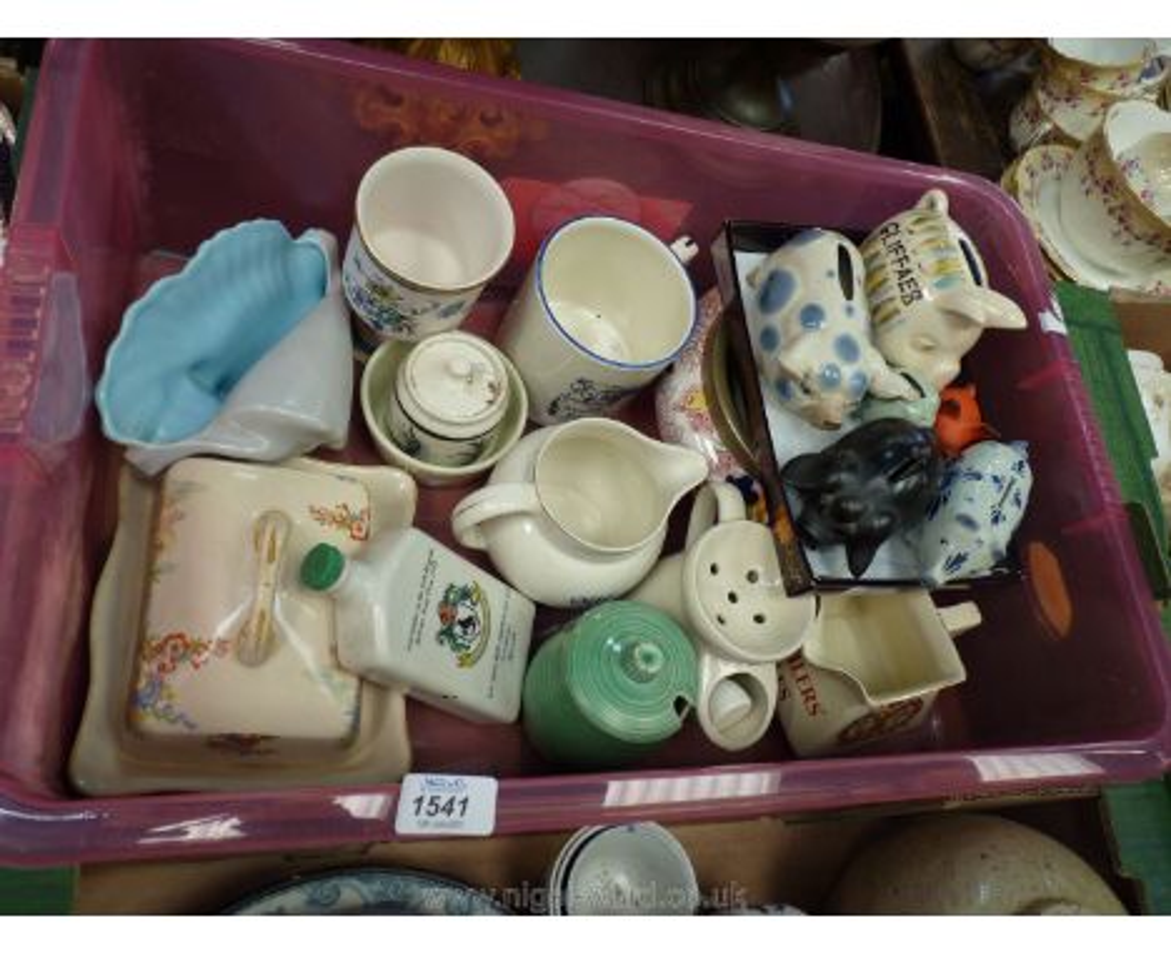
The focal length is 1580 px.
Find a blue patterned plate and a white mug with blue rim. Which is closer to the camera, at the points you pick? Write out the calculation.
Blue patterned plate: at (369, 897), depth ≈ 80.6 cm
White mug with blue rim: at (599, 316), depth ≈ 94.5 cm
Comparison: 80.6 < 94.5
Closer to the camera: blue patterned plate
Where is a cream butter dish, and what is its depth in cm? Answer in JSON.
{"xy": [233, 634], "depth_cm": 79.4}
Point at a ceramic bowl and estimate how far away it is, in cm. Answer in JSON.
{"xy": [969, 872], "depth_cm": 81.6}
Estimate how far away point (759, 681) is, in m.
0.845
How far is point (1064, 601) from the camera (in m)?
0.899
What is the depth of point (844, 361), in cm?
82.1
